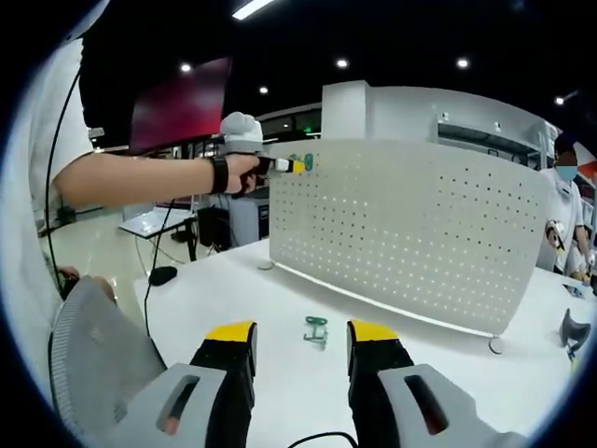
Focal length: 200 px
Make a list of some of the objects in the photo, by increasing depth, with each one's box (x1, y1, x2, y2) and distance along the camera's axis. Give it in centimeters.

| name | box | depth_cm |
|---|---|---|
| black wristband | [209, 156, 229, 194] | 26.1 |
| white perforated pegboard | [270, 140, 548, 335] | 30.6 |
| black computer mouse | [148, 266, 177, 287] | 43.6 |
| large monitor screen | [130, 58, 231, 154] | 55.3 |

